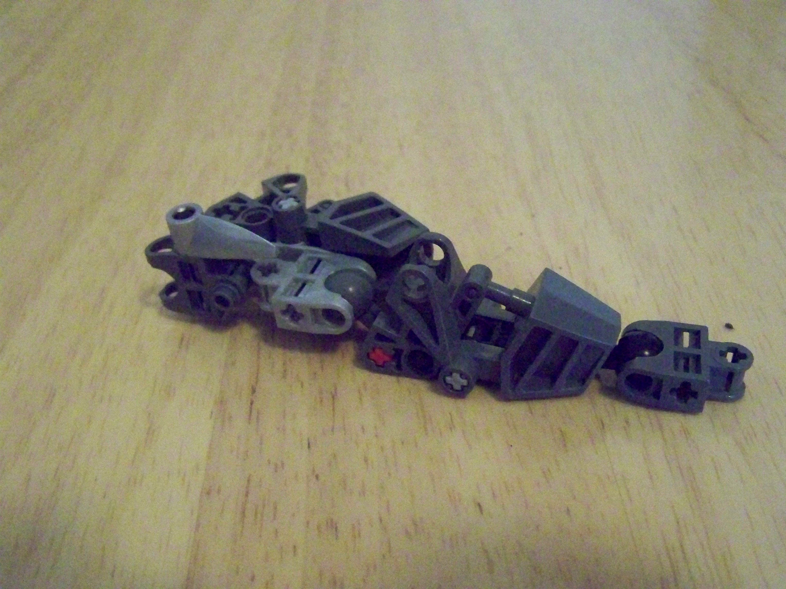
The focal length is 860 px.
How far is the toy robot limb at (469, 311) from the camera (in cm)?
18.1
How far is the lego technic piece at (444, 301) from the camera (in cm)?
18.1
